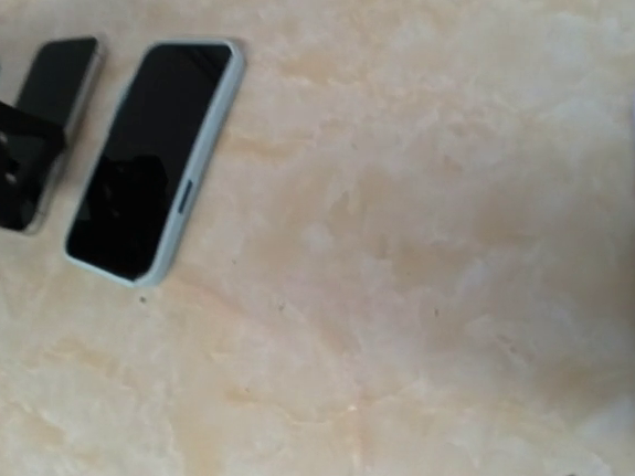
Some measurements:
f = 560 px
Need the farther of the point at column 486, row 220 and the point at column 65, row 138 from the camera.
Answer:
The point at column 65, row 138.
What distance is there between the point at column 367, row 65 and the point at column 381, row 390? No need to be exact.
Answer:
0.17 m.
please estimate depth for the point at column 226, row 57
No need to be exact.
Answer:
0.31 m.
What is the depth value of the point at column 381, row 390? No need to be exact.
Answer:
0.24 m.
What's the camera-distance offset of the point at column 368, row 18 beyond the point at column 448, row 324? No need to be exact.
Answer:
0.06 m.
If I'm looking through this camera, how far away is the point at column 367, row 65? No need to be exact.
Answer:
0.30 m.
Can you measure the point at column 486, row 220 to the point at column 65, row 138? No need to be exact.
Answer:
0.25 m.
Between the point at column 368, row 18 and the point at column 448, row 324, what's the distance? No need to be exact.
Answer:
0.18 m.
